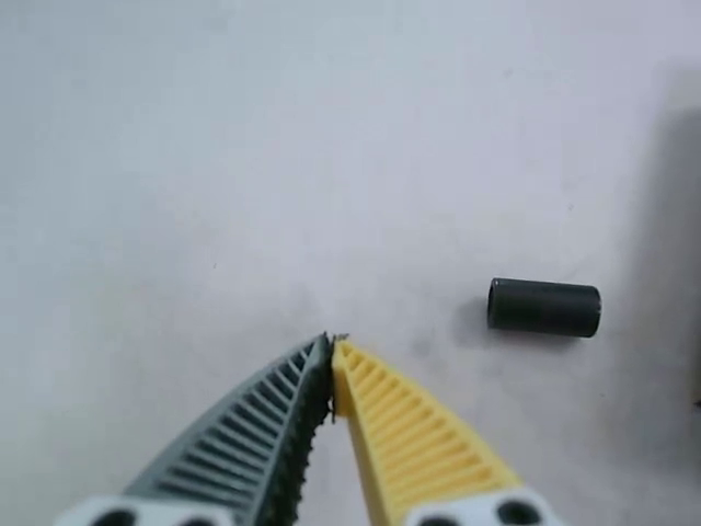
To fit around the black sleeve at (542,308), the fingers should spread 1.7 cm.
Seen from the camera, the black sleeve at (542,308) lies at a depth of 16.2 cm.
